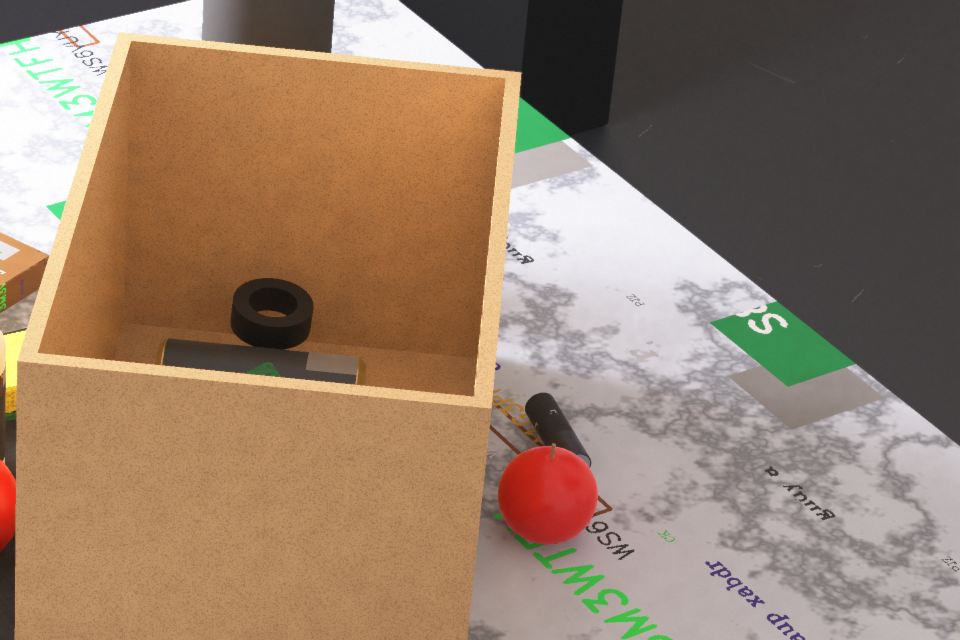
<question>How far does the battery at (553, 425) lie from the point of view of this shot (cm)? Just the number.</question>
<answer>213</answer>
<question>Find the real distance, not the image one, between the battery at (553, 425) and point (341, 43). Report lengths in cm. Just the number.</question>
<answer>55</answer>
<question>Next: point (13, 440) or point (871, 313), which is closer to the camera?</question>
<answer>point (13, 440)</answer>
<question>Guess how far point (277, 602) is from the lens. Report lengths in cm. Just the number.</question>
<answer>187</answer>
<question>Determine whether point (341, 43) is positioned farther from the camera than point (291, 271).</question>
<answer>yes</answer>
